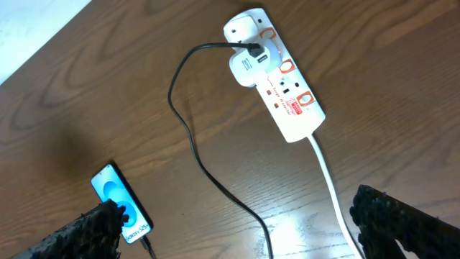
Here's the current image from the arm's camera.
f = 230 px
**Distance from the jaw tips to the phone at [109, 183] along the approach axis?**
30.6 cm

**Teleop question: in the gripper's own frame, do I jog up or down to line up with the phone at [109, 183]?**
down

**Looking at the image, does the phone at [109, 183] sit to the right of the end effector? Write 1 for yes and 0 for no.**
0

